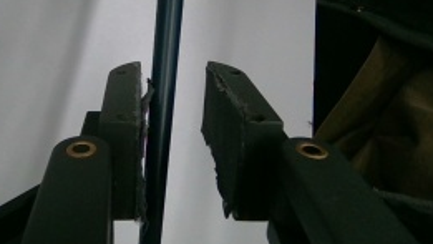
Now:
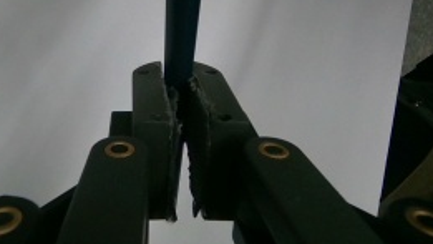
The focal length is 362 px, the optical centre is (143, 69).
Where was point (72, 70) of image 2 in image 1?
[12, 30]
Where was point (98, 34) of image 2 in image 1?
out of view
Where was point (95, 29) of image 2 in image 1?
out of view
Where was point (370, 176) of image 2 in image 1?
[304, 66]
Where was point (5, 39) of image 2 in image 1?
out of view
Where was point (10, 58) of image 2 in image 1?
out of view
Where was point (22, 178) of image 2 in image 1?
out of view
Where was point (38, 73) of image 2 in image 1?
out of view
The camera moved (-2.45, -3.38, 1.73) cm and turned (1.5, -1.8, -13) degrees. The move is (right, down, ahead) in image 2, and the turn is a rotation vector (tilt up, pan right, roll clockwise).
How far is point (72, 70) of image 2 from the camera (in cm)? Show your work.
Same point in image 1: (12, 30)
Lens distortion: small
Without the rotation = (12, 30) rotated by (-1.5, 1.8, 13) degrees = (36, 13)
Disparity in y = 13 - 70 = -57 px
Pixels from centre = 13 - 69 = -56 px
Depth = (focal length × move down - pixels from centre × move ahead) / disparity = (362 × (-3.38) - (-56) × 1.73) / (-57) = (-1223.56 - (-96.88)) / (-57) = -1126.68 / (-57) = 19.8 cm
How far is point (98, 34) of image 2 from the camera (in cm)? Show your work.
Same point in image 1: out of view, so can't triangulate
Estimated depth ≈ 20.5 cm
